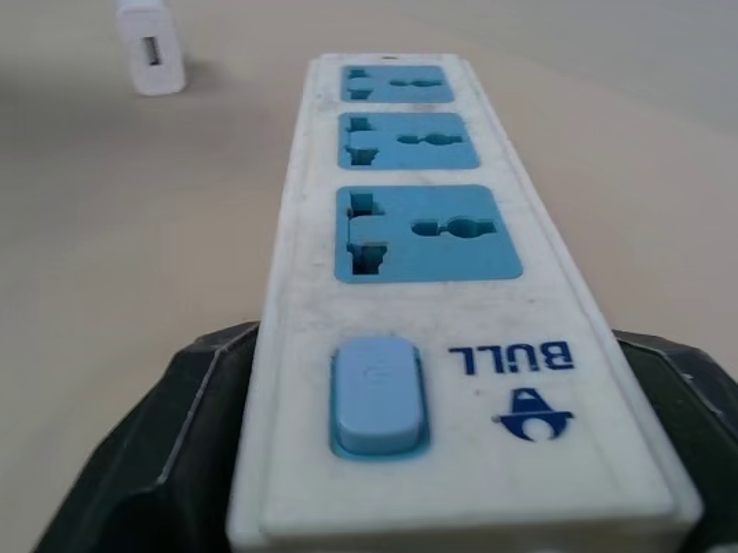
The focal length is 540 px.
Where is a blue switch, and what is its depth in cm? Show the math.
Location: (377, 399)
Edge pixels: (373, 337), (380, 456)
Size in the image = √((380 - 373)² + (456 - 337)²) = 119 px
Physical size ≈ 1.5 cm
Depth = focal length · physical size / size in the image = 540 · 1.5 / 119 = 6.8 cm
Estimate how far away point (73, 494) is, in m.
0.057
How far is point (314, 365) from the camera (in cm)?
7.2
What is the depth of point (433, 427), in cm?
6.6
